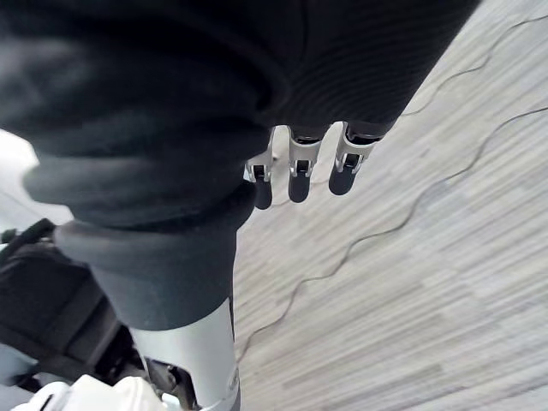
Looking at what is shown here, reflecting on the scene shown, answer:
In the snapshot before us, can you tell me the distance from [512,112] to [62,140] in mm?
1042

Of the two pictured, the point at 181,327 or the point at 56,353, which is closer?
the point at 181,327

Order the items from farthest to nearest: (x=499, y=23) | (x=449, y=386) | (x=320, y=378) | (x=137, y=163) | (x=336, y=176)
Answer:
(x=499, y=23) > (x=320, y=378) > (x=449, y=386) > (x=336, y=176) > (x=137, y=163)

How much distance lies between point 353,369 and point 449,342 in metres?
0.23

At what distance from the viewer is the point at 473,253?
59.4 centimetres

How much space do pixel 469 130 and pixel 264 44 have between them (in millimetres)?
1018

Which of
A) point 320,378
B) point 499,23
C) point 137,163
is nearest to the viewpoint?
point 137,163

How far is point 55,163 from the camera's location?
49 millimetres

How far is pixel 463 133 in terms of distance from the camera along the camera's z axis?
0.82m

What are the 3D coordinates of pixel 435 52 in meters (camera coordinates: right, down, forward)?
(0.040, -0.039, 0.062)

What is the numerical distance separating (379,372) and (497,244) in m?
0.39

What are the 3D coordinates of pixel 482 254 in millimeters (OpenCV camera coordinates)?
(480, 87, 577)

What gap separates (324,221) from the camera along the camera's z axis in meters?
1.09

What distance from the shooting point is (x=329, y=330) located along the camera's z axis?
75.9cm

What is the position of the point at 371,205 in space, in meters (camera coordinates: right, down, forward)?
(0.374, -0.035, 0.936)

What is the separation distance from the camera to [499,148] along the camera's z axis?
27.50 inches

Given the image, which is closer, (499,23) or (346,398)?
(346,398)

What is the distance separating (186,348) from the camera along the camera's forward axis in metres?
0.06

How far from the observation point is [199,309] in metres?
0.06

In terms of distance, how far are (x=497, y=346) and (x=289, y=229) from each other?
0.88 meters

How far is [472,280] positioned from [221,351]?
68.2 cm

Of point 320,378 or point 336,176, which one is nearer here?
point 336,176

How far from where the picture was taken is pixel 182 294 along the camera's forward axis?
60 mm
